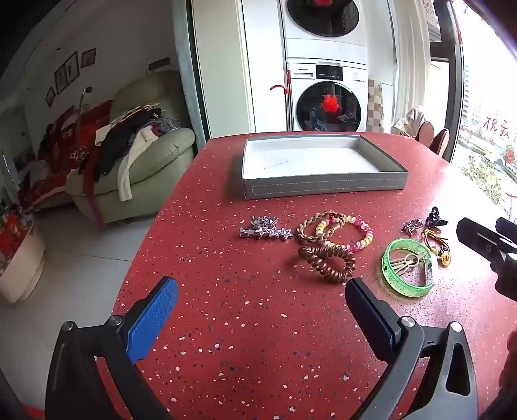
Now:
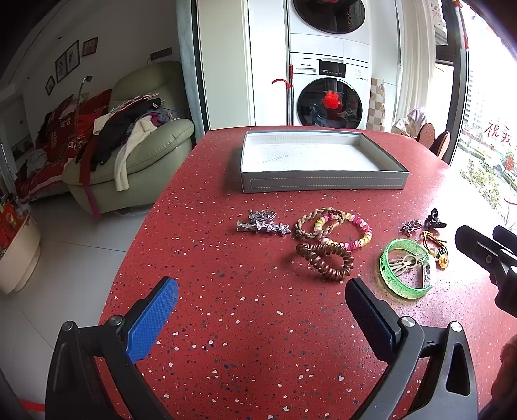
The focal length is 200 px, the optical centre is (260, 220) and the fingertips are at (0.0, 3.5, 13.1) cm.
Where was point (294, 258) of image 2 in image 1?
[297, 261]
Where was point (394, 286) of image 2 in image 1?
[396, 286]
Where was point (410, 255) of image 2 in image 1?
[411, 254]
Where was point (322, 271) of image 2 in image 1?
[325, 273]
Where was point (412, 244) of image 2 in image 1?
[413, 243]
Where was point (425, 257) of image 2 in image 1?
[426, 256]
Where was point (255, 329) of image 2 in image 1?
[260, 332]
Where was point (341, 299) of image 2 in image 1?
[343, 300]
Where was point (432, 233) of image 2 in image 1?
[433, 231]
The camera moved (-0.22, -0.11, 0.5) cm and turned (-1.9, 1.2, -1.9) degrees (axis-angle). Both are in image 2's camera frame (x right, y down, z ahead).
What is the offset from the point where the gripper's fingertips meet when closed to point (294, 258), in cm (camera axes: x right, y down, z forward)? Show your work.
In image 1: (297, 261)
Lens distortion: small
With the camera's turn undone = (297, 261) rotated by (1.9, -1.2, 1.9) degrees = (291, 255)
Disparity in x = 291 − 294 = -3 px, too small to triangulate
Depth ≈ 20.5 cm
Right of the camera = (x − centre x) × depth ÷ focal length = (294 − 260) × 20.5 ÷ 200 = 3.5 cm
Down from the camera = (y − centre y) × depth ÷ focal length = (258 − 220) × 20.5 ÷ 200 = 3.9 cm
From the fingertips = (right, down, depth) − fingertips = (3.5, 3.9, 20.5) − (0.0, 3.5, 13.1) = (3.5, 0.4, 7.4) cm
If I closed now, would that point be between the fingertips? no
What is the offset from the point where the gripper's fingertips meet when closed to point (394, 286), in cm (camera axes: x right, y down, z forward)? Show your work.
In image 1: (396, 286)
Lens distortion: too large to triangulate
Depth ≈ 15.8 cm
Right of the camera ≈ 13.3 cm
Down from the camera ≈ 6.5 cm
From the fingertips = (right, down, depth) − fingertips = (13.3, 6.5, 15.8) − (0.0, 3.5, 13.1) = (13.3, 3.0, 2.7) cm
If I closed now, would that point be between the fingertips? no
